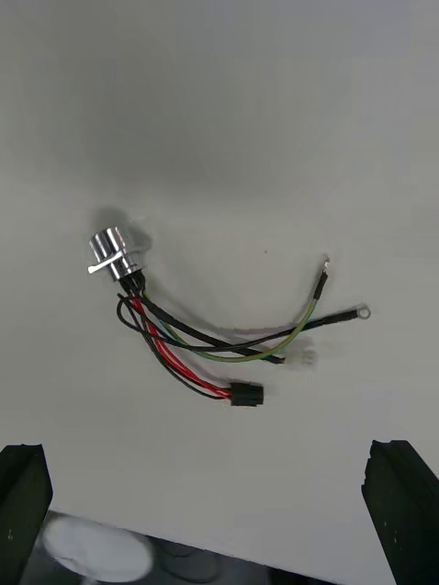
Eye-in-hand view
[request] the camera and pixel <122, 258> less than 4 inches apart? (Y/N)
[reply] N
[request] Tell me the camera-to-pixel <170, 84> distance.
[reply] 7.3 inches
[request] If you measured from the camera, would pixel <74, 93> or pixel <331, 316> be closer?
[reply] pixel <74, 93>
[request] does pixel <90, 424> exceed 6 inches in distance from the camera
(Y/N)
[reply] Y
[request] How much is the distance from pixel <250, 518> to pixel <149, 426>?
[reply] 5.1 inches
